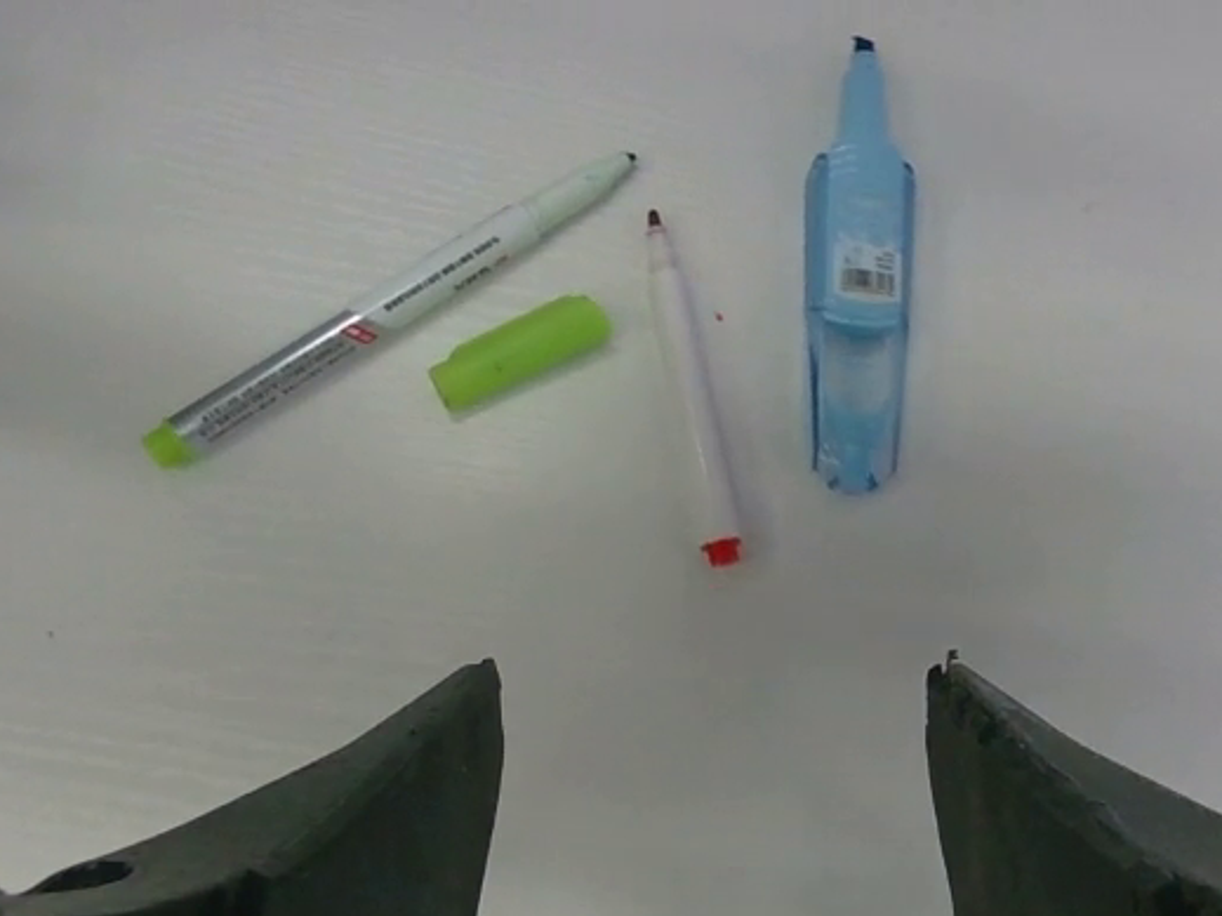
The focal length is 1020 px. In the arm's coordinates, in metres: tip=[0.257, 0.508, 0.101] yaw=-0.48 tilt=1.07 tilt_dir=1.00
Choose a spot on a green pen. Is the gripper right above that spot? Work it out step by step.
Green pen: pixel (387, 307)
Going straight down, the gripper lands at: (653, 707)
Gap right in the picture ≈ -0.062 m
Gap up in the picture ≈ 0.088 m
Picture right, in the arm's axes = (cos(yaw), sin(yaw)) = (cos(-0.48), sin(-0.48)) = (0.887, -0.462)
Picture up, in the arm's axes = (-sin(yaw), cos(yaw)) = (0.462, 0.887)
Move = gap right × picture right + gap up × picture up = -0.062 × (0.887, -0.462) + 0.088 × (0.462, 0.887) = (-0.014, 0.107) m
Target = tip + move = (0.257, 0.508) + (-0.014, 0.107) = (0.243, 0.615) m
Distance to move = √((-0.014)² + 0.107²) = 0.108 m
Lined up (within 0.02 m)? 0.108 ≥ 0.02, so no
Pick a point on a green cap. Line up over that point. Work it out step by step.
Green cap: pixel (519, 354)
Going straight down, the gripper lands at: (653, 707)
Gap right in the picture ≈ -0.032 m
Gap up in the picture ≈ 0.079 m
Picture right, in the arm's axes = (cos(yaw), sin(yaw)) = (cos(-0.48), sin(-0.48)) = (0.887, -0.462)
Picture up, in the arm's axes = (-sin(yaw), cos(yaw)) = (0.462, 0.887)
Move = gap right × picture right + gap up × picture up = -0.032 × (0.887, -0.462) + 0.079 × (0.462, 0.887) = (0.008, 0.085) m
Target = tip + move = (0.257, 0.508) + (0.008, 0.085) = (0.265, 0.593) m
Distance to move = √(0.008² + 0.085²) = 0.085 m
Lined up to begin with (within 0.02 m)? 0.085 ≥ 0.02, so no
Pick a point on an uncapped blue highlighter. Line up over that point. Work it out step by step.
Uncapped blue highlighter: pixel (862, 307)
Going straight down, the gripper lands at: (653, 707)
Gap right in the picture ≈ 0.046 m
Gap up in the picture ≈ 0.093 m
Picture right, in the arm's axes = (cos(yaw), sin(yaw)) = (cos(-0.48), sin(-0.48)) = (0.887, -0.462)
Picture up, in the arm's axes = (-sin(yaw), cos(yaw)) = (0.462, 0.887)
Move = gap right × picture right + gap up × picture up = 0.046 × (0.887, -0.462) + 0.093 × (0.462, 0.887) = (0.084, 0.061) m
Target = tip + move = (0.257, 0.508) + (0.084, 0.061) = (0.341, 0.569) m
Distance to move = √(0.084² + 0.061²) = 0.104 m
Lined up to begin with (within 0.02 m)? 0.104 ≥ 0.02, so no
